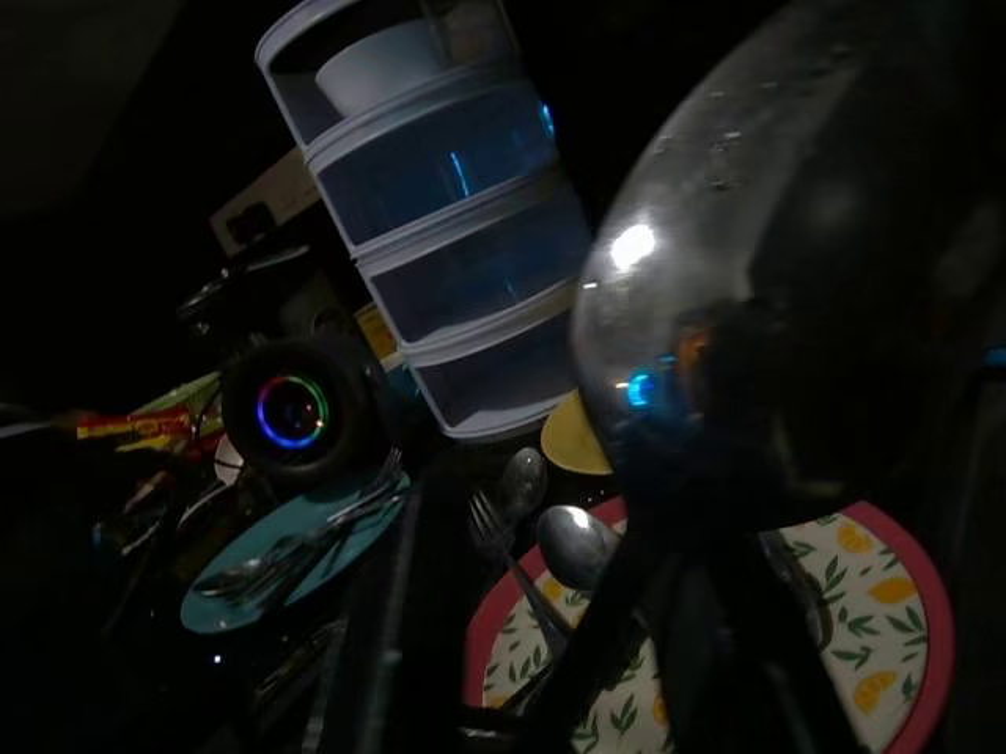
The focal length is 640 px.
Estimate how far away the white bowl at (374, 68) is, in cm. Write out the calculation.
True size ≈ 10.8 cm
Opposite edges: (324, 93), (434, 40)
Size in pixels = √((434 − 324)² + (93 − 40)²) = 122 px
Depth = focal length × true size ÷ size in pixels = 640 × 10.8 ÷ 122 = 56.7 cm
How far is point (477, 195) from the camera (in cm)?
54.2
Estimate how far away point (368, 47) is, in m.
0.528
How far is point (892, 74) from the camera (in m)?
0.079
